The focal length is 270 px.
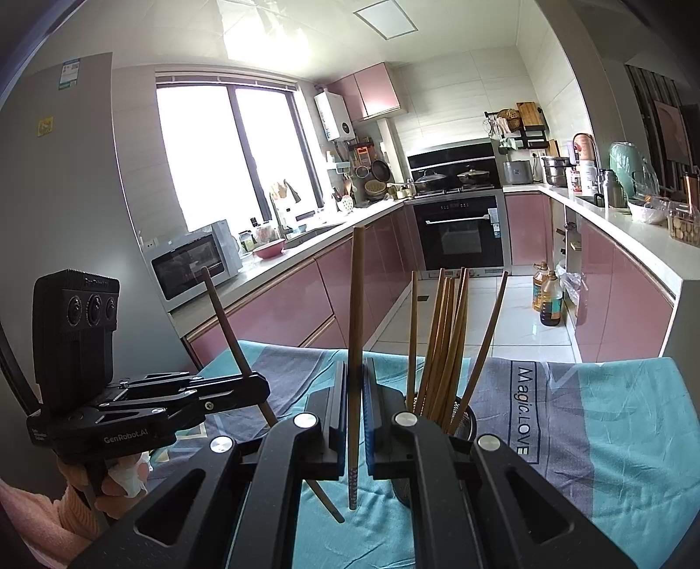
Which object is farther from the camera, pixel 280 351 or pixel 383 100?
pixel 383 100

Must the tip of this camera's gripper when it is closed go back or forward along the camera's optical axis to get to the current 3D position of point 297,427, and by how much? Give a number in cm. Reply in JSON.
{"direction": "back", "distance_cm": 5.4}

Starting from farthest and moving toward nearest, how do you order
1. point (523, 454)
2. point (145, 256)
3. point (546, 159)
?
point (546, 159) > point (145, 256) > point (523, 454)

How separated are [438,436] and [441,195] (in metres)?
2.322

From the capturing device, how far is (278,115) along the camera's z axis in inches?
73.79

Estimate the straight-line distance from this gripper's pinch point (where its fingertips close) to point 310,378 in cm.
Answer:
33.7

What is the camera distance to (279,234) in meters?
1.698

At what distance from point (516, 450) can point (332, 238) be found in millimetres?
1284

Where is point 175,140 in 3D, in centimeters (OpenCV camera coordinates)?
(-106.2, -97.6, 113.2)

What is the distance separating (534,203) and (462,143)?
2.984 feet

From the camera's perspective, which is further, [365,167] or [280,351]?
[365,167]

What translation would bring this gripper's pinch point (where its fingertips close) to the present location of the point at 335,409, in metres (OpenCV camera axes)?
(-0.007, 0.000, -0.043)

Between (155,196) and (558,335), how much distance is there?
93.09 inches

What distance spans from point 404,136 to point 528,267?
180.5cm

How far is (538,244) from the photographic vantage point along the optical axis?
5.995ft

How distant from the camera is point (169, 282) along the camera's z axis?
32.37 inches

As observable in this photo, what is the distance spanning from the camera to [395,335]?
1.821 metres

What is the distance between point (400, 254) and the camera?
2.220 m

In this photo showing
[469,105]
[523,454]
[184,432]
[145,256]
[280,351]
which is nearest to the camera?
[523,454]

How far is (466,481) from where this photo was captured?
61 millimetres

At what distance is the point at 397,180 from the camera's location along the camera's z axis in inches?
103.96

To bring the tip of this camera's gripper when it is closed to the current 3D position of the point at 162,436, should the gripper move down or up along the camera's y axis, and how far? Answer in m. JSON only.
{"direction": "down", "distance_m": 0.029}

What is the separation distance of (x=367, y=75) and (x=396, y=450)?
9.788ft

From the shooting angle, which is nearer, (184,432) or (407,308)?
(184,432)

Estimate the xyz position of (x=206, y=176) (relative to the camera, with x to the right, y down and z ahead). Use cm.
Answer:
(-91.4, -79.8, 137.3)

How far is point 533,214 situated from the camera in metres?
1.726

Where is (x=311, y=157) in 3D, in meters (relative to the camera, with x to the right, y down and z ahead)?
(-0.379, -1.352, 2.214)
